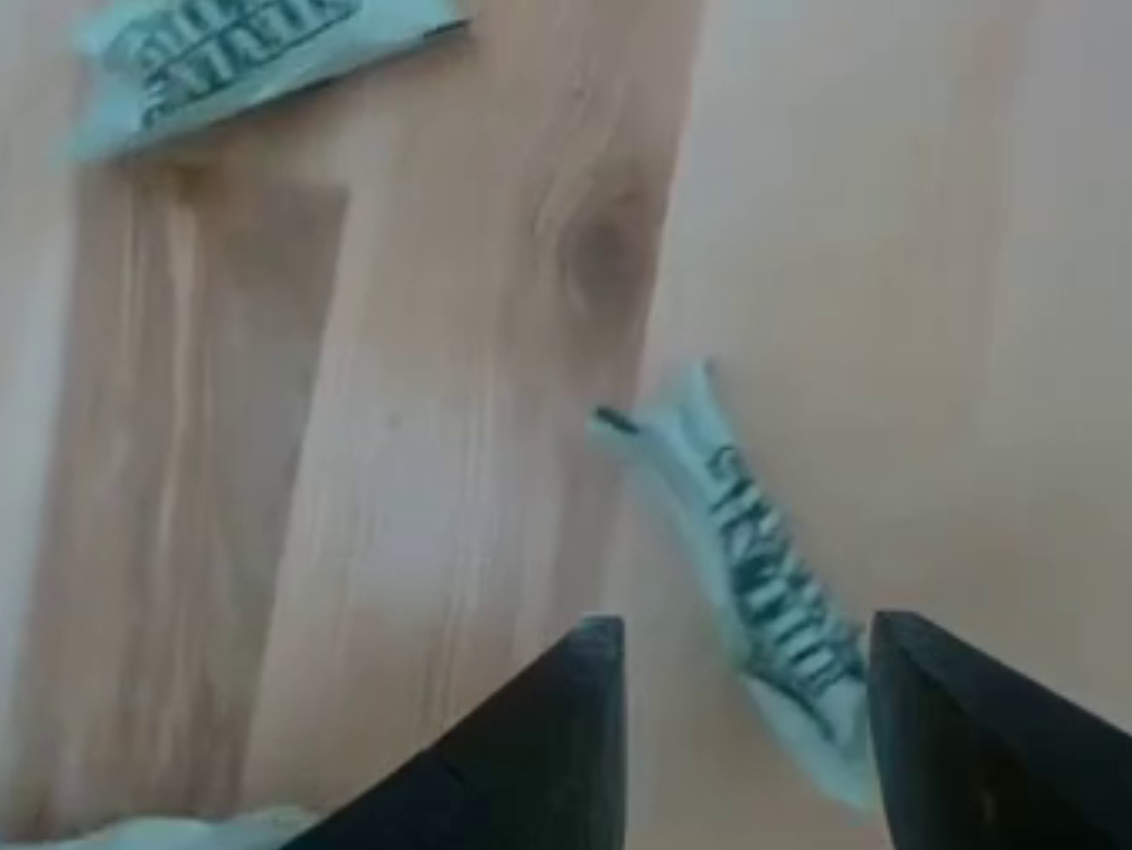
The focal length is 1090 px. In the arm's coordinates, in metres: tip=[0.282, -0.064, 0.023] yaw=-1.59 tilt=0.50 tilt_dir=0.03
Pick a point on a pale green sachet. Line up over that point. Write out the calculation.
Pale green sachet: at (791, 636)
Going straight down, the gripper lands at: (749, 660)
Error right in the image ≈ 0.005 m
Error up in the image ≈ 0.003 m
Image right, in the arm's axes = (cos(yaw), sin(yaw)) = (cos(-1.59), sin(-1.59)) = (-0.019, -1.000)
Image up, in the arm's axes = (-sin(yaw), cos(yaw)) = (1.000, -0.019)
Move = error right × image right + error up × image up = 0.005 × (-0.019, -1.000) + 0.003 × (1.000, -0.019) = (0.003, -0.005) m
Goal = tip + move = (0.282, -0.064) + (0.003, -0.005) = (0.285, -0.069) m
Distance to move = √(0.003² + (-0.005)²) = 0.006 m
Already lined up (within 0.02 m)? 0.006 < 0.02, so yes
